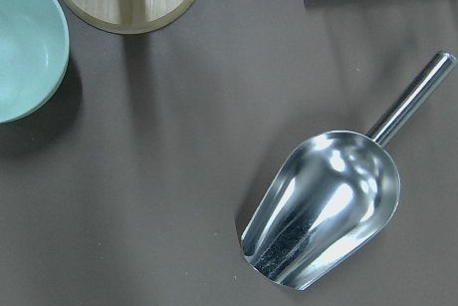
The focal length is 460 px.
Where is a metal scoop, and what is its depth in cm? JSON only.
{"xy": [332, 196], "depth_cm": 39.7}
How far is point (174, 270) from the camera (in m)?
0.417
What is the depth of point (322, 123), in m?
0.428
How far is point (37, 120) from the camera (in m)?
0.429
